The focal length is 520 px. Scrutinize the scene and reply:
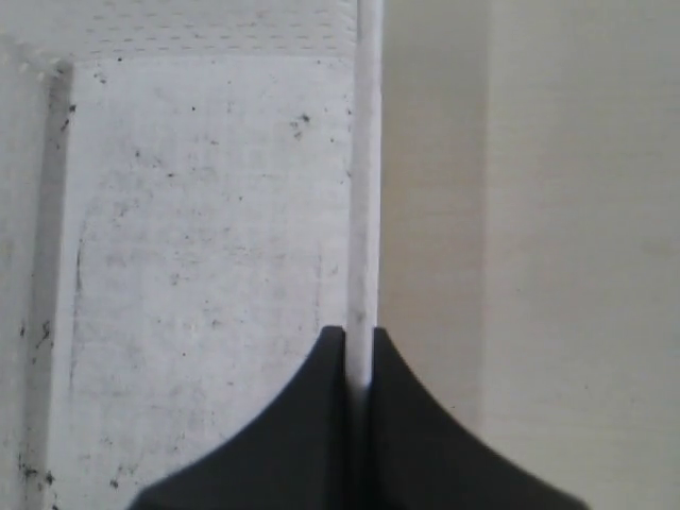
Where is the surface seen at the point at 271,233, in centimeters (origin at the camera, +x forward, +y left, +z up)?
(20.3, 2.6, 0.0)

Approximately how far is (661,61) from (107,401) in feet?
0.79

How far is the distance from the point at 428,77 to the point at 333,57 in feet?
0.12

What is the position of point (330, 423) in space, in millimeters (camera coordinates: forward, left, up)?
(78, 1, -28)

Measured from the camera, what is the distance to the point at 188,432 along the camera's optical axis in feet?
0.66

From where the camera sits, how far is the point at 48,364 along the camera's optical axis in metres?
0.21

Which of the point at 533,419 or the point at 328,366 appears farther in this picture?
the point at 533,419

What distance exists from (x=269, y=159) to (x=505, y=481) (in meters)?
0.16

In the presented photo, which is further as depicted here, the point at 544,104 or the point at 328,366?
the point at 544,104

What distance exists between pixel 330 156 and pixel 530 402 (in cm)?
11.7

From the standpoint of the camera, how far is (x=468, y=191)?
19.3cm

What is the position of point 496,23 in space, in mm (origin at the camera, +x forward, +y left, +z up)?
(191, -57, 76)

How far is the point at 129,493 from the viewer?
204 mm

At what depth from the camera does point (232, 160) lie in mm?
206

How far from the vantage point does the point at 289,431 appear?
0.245ft

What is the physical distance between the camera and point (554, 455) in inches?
7.53

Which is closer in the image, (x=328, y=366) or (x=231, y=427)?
(x=328, y=366)

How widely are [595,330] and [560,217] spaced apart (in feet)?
0.14

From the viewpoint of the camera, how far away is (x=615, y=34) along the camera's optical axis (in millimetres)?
186

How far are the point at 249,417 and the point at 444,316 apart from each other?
0.272ft

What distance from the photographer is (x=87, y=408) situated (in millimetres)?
208
